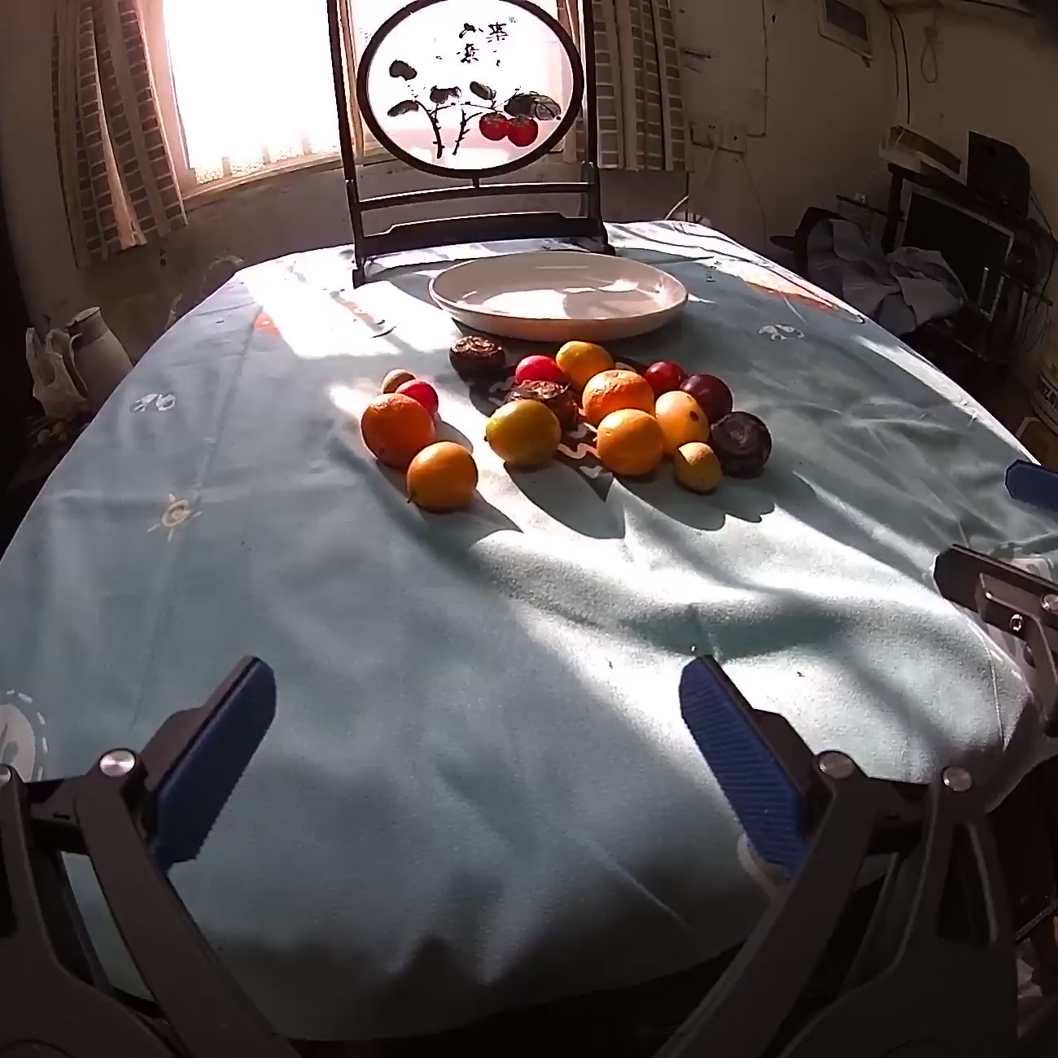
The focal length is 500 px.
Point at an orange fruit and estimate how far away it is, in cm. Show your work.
Pixel: (395, 424)
Opposite edges: (371, 450), (419, 404)
Apparent size = sqrt((419 - 371)^2 + (450 - 404)^2) = 66 px
Physical size ≈ 3.9 cm
Depth = focal length * physical size / apparent size = 500 * 3.9 / 66 = 29.5 cm
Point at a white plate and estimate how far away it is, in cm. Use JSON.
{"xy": [545, 295], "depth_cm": 49.5}
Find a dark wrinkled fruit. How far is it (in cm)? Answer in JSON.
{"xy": [740, 439], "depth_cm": 27.0}
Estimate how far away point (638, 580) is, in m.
0.213
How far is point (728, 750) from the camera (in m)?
0.083
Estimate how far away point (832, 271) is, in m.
0.928
